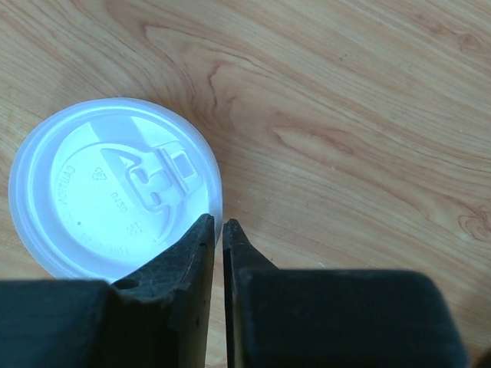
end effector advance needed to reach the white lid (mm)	21
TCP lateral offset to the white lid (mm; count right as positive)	-50
